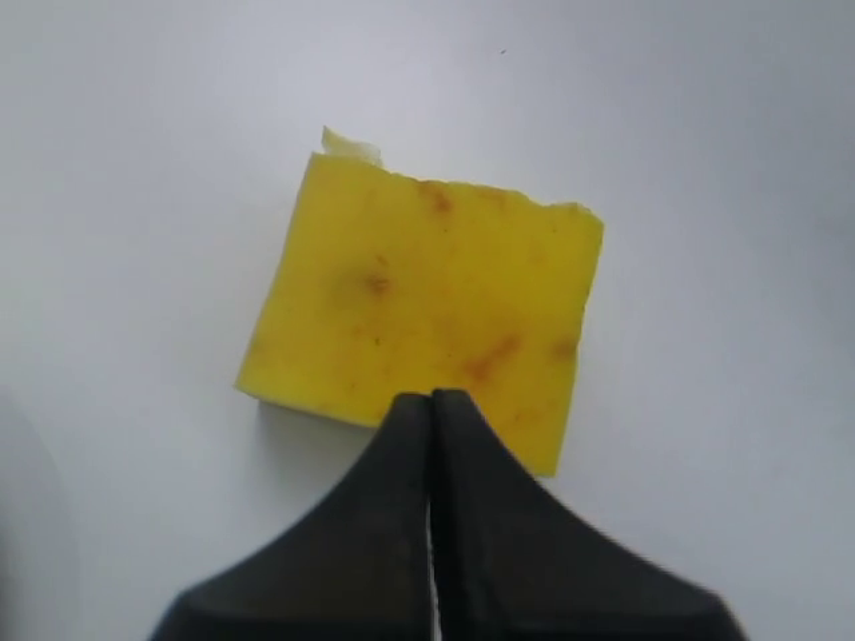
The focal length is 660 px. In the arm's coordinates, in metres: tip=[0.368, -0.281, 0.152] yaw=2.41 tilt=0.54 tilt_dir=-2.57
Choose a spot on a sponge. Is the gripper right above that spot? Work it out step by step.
Sponge: pixel (426, 314)
Going straight down, the gripper lands at: (366, 425)
Gap right in the picture ≈ 0.018 m
Gap up in the picture ≈ 0.043 m
Picture right, in the arm's axes = (cos(yaw), sin(yaw)) = (cos(2.41), sin(2.41)) = (-0.744, 0.668)
Picture up, in the arm's axes = (-sin(yaw), cos(yaw)) = (-0.668, -0.744)
Move = gap right × picture right + gap up × picture up = 0.018 × (-0.744, 0.668) + 0.043 × (-0.668, -0.744) = (-0.042, -0.020) m
Goal = tip + move = (0.368, -0.281) + (-0.042, -0.020) = (0.326, -0.301) m
Length of the move = √((-0.042)² + (-0.020)²) = 0.047 m
Lined up (within 0.02 m)? 0.047 ≥ 0.02, so no
